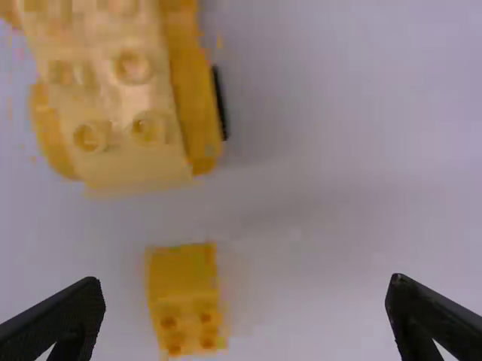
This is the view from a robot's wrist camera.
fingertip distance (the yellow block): 3.3 centimeters
